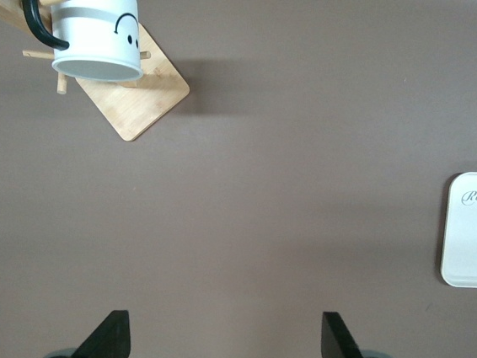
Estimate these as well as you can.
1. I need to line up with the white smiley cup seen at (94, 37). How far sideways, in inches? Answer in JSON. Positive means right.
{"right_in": -6}
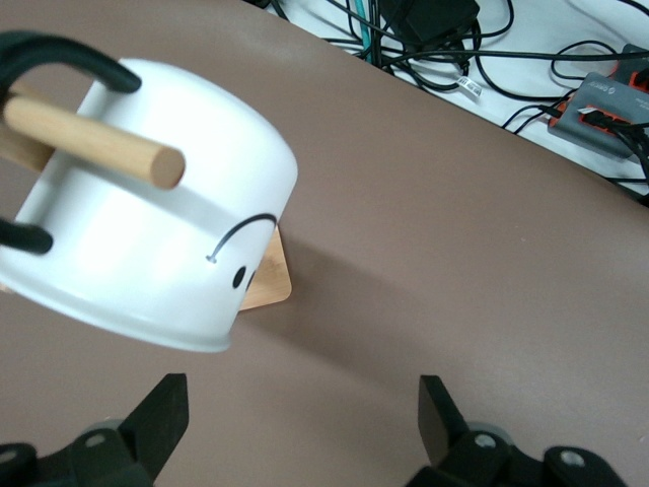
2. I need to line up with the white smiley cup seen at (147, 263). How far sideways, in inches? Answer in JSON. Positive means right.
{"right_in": -2}
